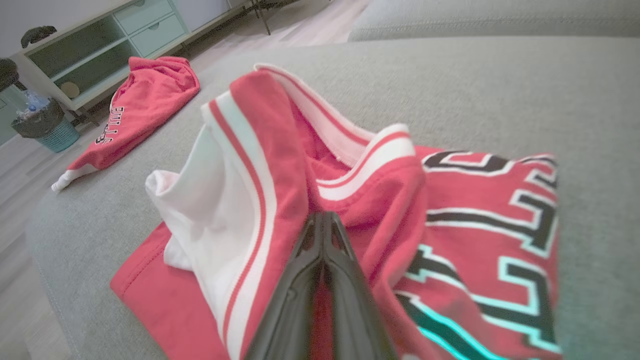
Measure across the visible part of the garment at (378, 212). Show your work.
Physical span ≈ 19.6 cm
Opposite edges: (160, 212), (554, 212)
Span in the image = 554 − 160 = 394 px
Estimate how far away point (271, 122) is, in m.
0.10
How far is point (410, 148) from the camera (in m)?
0.10
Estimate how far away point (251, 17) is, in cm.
248.2
